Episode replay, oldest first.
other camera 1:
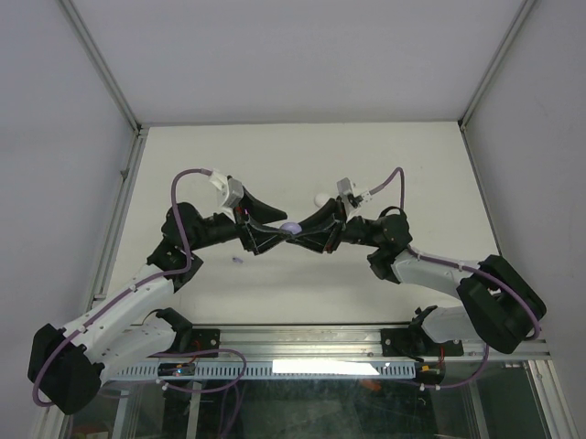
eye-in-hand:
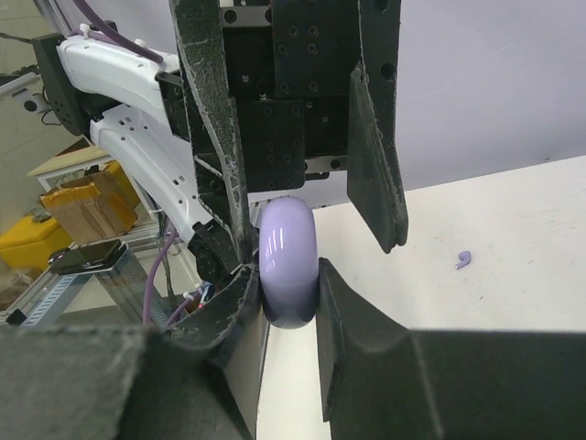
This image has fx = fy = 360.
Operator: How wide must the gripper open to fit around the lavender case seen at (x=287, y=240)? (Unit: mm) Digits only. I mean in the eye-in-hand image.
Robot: 20
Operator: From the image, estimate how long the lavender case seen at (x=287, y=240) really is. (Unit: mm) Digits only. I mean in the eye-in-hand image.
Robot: 47
